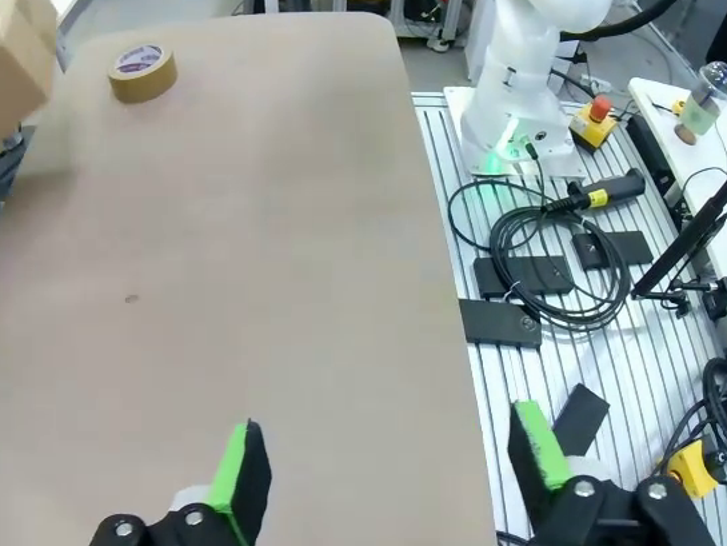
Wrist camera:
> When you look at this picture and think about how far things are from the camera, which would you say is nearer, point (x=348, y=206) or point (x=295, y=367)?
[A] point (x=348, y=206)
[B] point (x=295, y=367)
B
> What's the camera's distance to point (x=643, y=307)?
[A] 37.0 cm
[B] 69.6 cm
B
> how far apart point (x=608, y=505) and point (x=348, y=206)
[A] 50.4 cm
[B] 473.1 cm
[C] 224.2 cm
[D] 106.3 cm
A
